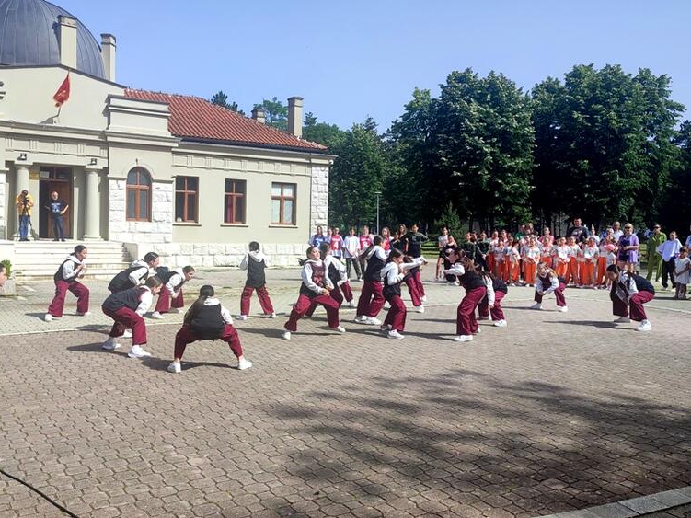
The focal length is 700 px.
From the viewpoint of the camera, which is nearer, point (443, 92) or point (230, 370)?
point (230, 370)

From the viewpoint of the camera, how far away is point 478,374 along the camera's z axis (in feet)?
33.2

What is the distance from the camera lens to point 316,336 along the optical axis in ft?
42.9

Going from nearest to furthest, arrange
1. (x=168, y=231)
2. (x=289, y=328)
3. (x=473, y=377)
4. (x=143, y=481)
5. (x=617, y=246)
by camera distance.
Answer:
(x=143, y=481)
(x=473, y=377)
(x=289, y=328)
(x=617, y=246)
(x=168, y=231)

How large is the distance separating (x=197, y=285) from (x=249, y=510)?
58.7 ft

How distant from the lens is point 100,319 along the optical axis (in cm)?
1450

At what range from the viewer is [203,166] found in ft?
99.3

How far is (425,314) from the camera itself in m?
16.6

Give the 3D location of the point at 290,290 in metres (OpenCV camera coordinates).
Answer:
(-1.71, 0.97, 21.64)

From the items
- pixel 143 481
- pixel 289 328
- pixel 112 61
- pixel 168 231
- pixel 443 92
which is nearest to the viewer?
pixel 143 481

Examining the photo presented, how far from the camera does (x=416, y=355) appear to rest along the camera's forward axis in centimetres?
1140

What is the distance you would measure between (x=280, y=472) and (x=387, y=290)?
7257 millimetres

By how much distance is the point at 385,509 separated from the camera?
526 cm

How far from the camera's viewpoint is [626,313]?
49.9 feet

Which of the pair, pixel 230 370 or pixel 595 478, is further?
pixel 230 370

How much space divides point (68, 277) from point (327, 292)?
5452 mm

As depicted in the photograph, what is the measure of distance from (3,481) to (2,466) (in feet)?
1.28

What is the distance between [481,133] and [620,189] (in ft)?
29.3

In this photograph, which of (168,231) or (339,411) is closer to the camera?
(339,411)

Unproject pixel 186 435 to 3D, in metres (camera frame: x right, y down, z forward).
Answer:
(-1.58, 1.76, 6.91)

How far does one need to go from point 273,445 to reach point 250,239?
81.8ft

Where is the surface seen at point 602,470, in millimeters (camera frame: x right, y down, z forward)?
(2224, 1838, 6233)

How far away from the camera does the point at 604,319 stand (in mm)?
16049
